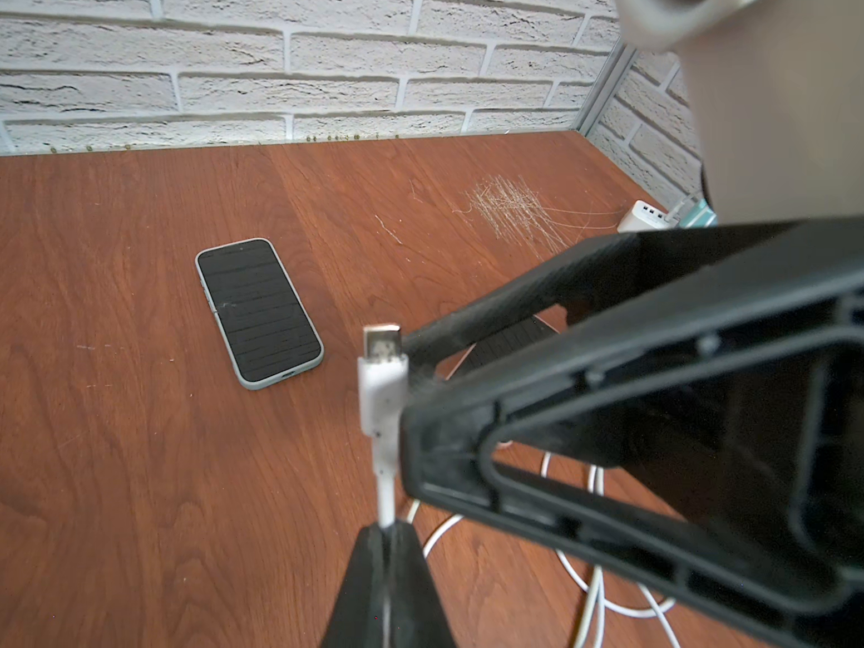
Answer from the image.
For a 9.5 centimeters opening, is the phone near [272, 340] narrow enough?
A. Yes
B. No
A.

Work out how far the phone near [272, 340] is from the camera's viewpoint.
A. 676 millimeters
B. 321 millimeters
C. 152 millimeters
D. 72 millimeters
B.

